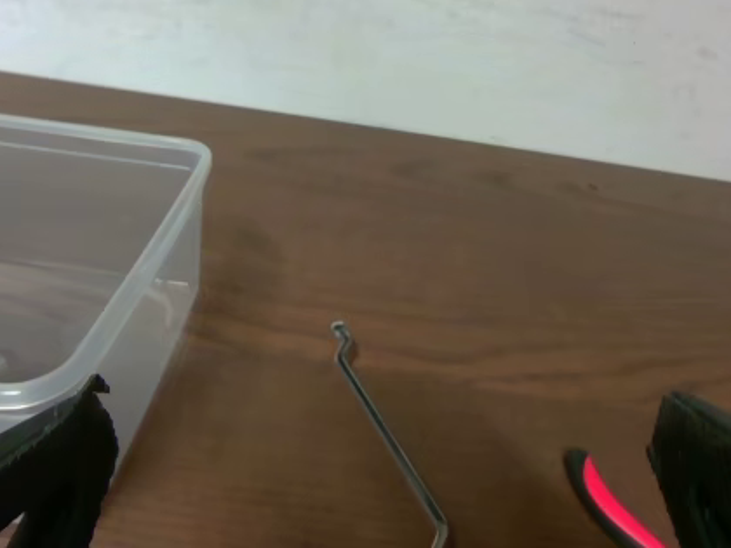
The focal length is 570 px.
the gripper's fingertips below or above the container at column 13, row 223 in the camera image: Below
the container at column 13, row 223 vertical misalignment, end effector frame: 66 mm down
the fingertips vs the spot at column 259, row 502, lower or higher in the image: Higher
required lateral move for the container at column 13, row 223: Left
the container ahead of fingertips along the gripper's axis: 240 mm
